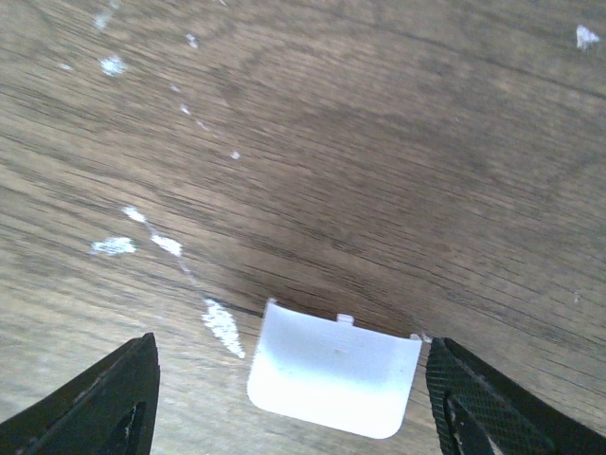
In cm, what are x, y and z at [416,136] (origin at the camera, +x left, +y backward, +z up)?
(-4.1, -13.2, 3.2)

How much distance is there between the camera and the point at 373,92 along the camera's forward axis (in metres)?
0.132

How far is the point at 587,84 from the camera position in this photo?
129 mm

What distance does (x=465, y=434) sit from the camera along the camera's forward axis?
2.54 inches

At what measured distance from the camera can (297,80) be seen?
0.133m

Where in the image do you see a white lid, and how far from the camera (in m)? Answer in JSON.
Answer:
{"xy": [333, 368], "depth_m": 0.122}

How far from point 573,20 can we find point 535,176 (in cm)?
5.7

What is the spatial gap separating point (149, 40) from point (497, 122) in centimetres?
13.0

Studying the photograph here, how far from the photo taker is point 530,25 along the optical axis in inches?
5.12

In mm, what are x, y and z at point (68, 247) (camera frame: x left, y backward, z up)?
(87, -136, -8)

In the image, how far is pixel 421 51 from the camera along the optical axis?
0.132 metres

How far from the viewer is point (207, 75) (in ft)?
0.442

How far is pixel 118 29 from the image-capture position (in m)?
0.136

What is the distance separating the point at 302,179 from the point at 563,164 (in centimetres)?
9.3

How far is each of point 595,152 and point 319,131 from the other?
0.320 ft
